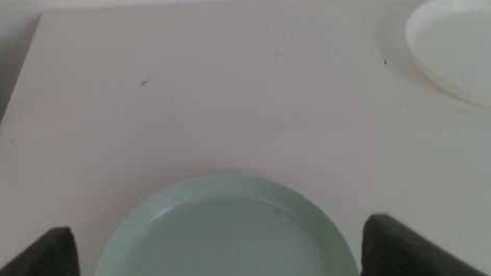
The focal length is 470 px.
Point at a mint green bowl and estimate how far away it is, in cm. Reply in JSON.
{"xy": [224, 251], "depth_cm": 36.1}
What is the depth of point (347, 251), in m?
0.336
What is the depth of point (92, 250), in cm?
37.3
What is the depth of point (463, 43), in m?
0.544
